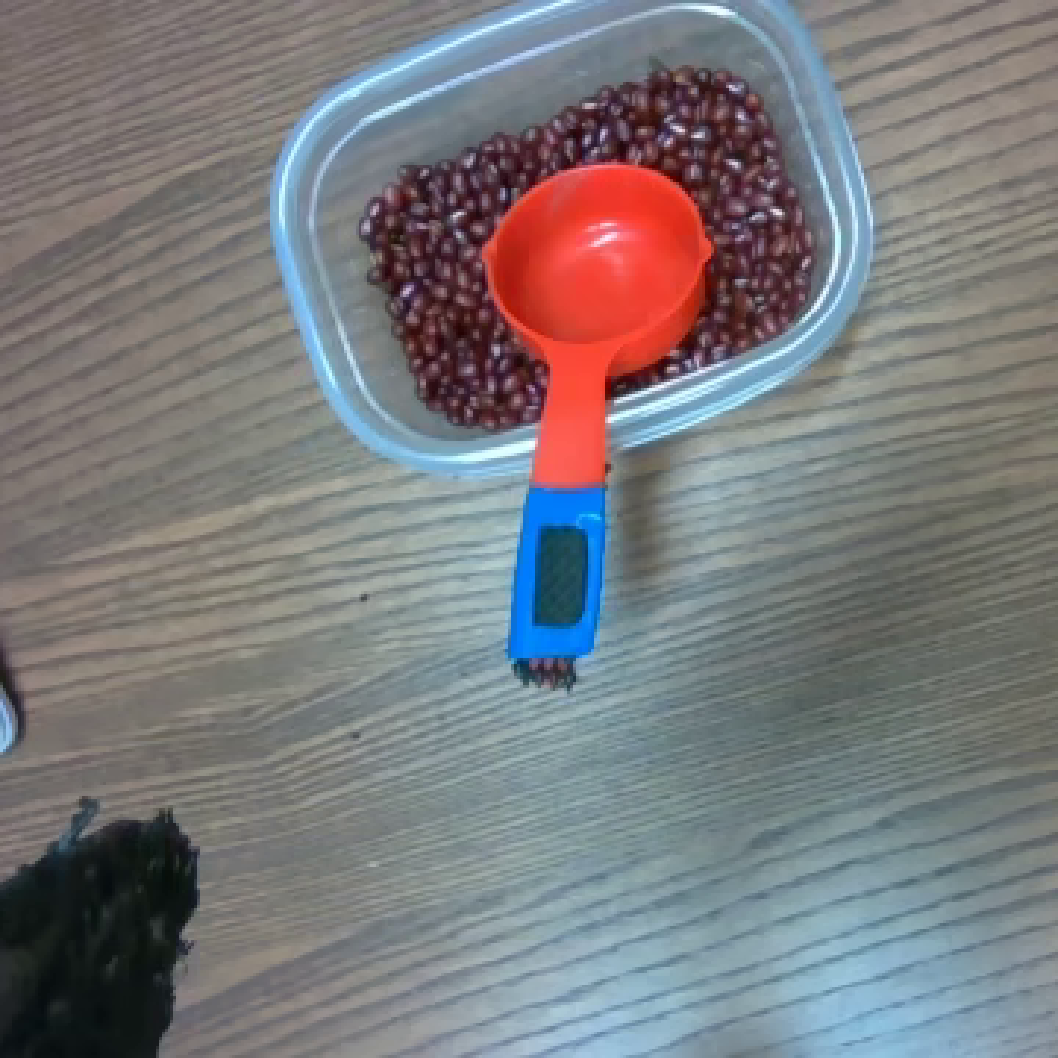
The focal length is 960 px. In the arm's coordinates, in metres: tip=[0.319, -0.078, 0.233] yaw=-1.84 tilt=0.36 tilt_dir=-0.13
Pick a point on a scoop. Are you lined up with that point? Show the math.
Scoop: pixel (595, 254)
Spot straight below the gripper: (703, 574)
Offset right in the image ≈ -0.033 m
Offset up in the image ≈ 0.104 m
Image right, in the arm's axes = (cos(yaw), sin(yaw)) = (cos(-1.84), sin(-1.84)) = (-0.266, -0.964)
Image up, in the arm's axes = (-sin(yaw), cos(yaw)) = (0.964, -0.266)
Move = offset right × image right + offset up × image up = -0.033 × (-0.266, -0.964) + 0.104 × (0.964, -0.266) = (0.109, 0.004) m
Target = tip + move = (0.319, -0.078) + (0.109, 0.004) = (0.428, -0.074) m
Length of the move = √(0.109² + 0.004²) = 0.109 m
Lined up (within 0.02 m)? 0.109 ≥ 0.02, so no
